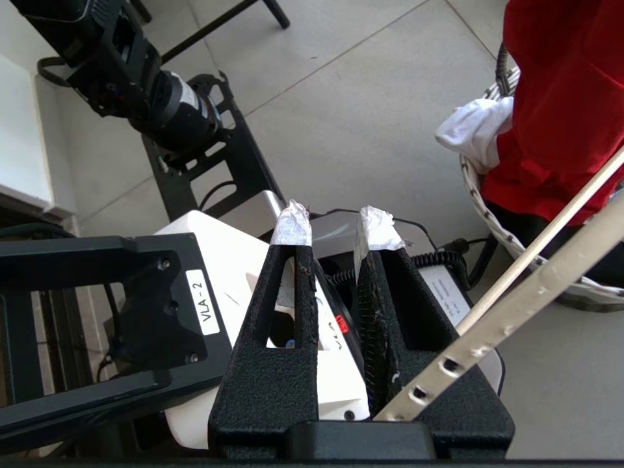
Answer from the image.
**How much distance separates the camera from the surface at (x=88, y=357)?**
roughly 118.9cm

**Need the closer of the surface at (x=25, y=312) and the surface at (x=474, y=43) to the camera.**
the surface at (x=25, y=312)

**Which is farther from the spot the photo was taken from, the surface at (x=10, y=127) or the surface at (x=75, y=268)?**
the surface at (x=10, y=127)

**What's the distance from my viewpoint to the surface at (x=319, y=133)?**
roughly 105.9cm

